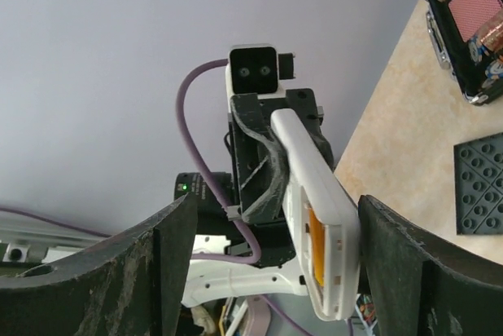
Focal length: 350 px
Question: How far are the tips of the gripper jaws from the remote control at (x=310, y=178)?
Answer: Approx. 17mm

